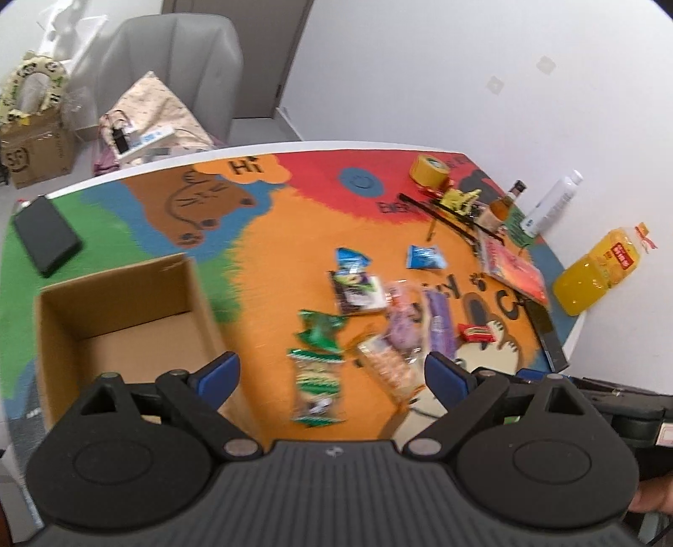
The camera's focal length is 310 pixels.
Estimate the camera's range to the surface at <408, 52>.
Around 103.2 centimetres
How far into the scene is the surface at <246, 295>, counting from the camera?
Around 37.0 centimetres
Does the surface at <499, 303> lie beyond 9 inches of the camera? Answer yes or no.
Yes
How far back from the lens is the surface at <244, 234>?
Around 42.4 centimetres
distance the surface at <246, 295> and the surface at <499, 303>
Around 44.8 centimetres
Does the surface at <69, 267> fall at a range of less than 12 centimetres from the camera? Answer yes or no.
No
